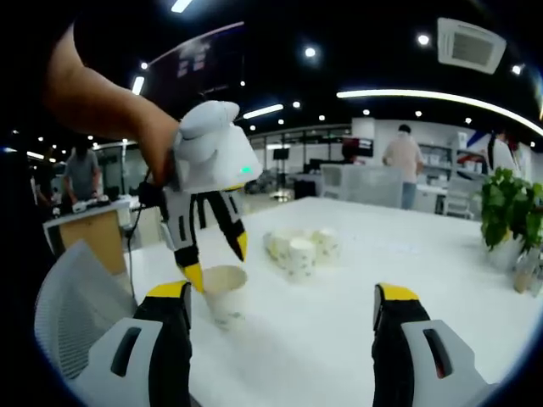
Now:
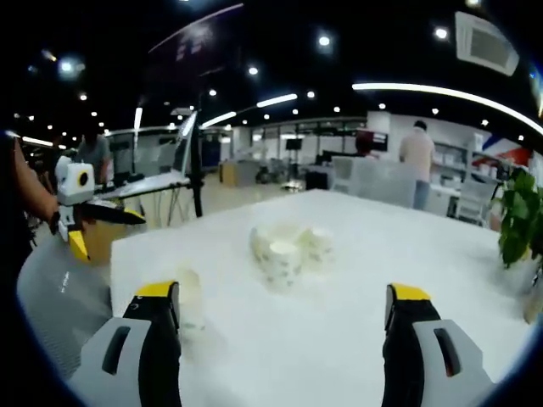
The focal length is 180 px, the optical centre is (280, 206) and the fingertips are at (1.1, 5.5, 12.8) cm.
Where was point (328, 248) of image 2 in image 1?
[335, 244]
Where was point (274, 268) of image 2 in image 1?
[294, 262]
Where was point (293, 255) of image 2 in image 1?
[310, 250]
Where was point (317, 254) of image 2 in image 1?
[326, 250]
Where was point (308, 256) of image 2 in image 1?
[321, 251]
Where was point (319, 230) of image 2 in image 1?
[325, 229]
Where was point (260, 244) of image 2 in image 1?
[276, 245]
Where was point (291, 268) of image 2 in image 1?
[310, 261]
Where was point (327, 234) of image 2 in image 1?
[333, 233]
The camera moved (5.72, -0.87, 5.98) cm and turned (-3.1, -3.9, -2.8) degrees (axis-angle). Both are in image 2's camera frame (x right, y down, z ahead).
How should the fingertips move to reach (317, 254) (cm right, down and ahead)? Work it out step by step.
Same point in image 1: (326, 250)
Lens distortion: small
With the camera's turn undone = (326, 250) rotated by (3.1, 3.9, 2.8) degrees = (337, 243)
Parallax in x = 337 - 317 = 20 px
Pixels from centre = 337 - 280 = 57 px
Depth = (focal length × move right - pixels from centre × move ahead) / parallax = (180 × 5.72 - 57 × 5.98) / 20 = (1029.6 - 340.86) / 20 = 688.74 / 20 = 34.4 cm
Right of the camera ≈ 7.5 cm
Down from the camera ≈ 9.7 cm
From the fingertips = (right, down, depth) - fingertips = (7.5, 9.7, 34.4) - (1.1, 5.5, 12.8) = (6.4, 4.2, 21.6) cm
Would the fingertips close on that exact spot? no
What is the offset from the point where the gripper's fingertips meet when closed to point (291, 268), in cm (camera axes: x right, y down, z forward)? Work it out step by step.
Same point in image 1: (310, 261)
Lens distortion: small
With the camera's turn undone = (310, 261) rotated by (3.1, 3.9, 2.8) degrees = (320, 253)
Parallax in x = 320 - 291 = 29 px
Pixels from centre = 320 - 280 = 40 px
Depth = (focal length × move right - pixels from centre × move ahead) / parallax = (180 × 5.72 - 40 × 5.98) / 29 = (1029.6 - 239.2) / 29 = 790.4 / 29 = 27.3 cm
Right of the camera ≈ 1.9 cm
Down from the camera ≈ 9.8 cm
From the fingertips = (right, down, depth) - fingertips = (1.9, 9.8, 27.3) - (1.1, 5.5, 12.8) = (0.8, 4.3, 14.5) cm
Would the fingertips close on that exact spot? no
